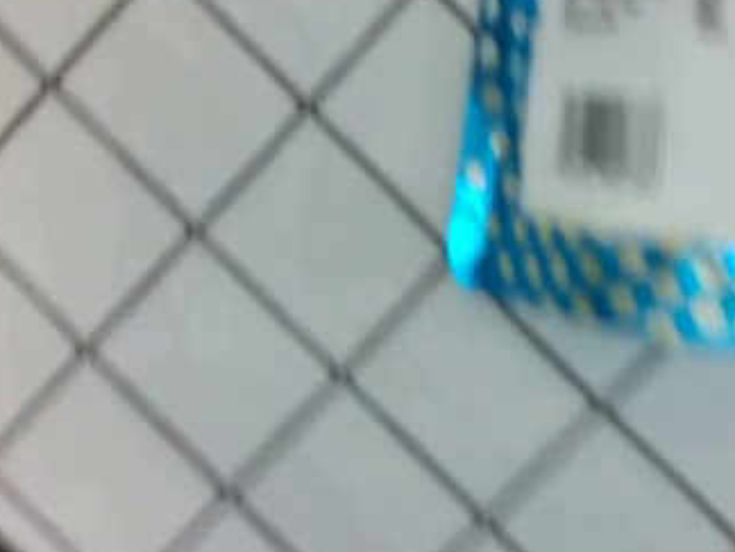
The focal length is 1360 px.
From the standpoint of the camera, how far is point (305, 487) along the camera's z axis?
398mm

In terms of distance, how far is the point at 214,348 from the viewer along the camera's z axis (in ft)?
1.296

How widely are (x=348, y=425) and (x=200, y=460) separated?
0.147 ft

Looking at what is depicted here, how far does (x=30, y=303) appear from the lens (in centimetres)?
40.3

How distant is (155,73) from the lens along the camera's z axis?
37.6 centimetres

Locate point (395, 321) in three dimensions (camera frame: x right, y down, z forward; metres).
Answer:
(0.008, 0.013, 0.384)

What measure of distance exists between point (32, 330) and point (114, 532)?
0.211 ft

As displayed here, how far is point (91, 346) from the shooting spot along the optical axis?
1.319ft

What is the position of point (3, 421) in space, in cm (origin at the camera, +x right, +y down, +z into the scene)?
(-10.6, 4.3, 41.0)

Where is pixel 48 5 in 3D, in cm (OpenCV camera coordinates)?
(-8.4, -7.2, 37.5)

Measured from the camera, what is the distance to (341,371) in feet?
1.277

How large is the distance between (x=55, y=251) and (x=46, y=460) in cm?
6.3

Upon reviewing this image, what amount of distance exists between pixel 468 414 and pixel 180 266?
9.2 centimetres

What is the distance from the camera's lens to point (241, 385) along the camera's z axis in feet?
1.297

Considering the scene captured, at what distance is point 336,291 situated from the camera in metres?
0.386

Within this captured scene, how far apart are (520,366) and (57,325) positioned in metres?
0.134

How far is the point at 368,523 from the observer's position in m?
0.397

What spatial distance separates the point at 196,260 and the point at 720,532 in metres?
0.167
